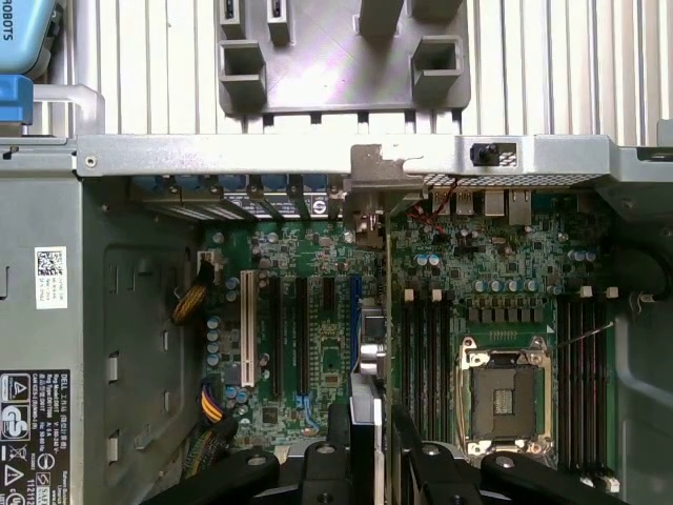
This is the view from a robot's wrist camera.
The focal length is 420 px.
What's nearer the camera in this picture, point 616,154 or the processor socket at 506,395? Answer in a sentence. Of the two, point 616,154 and the processor socket at 506,395, the one nearest the camera is point 616,154.
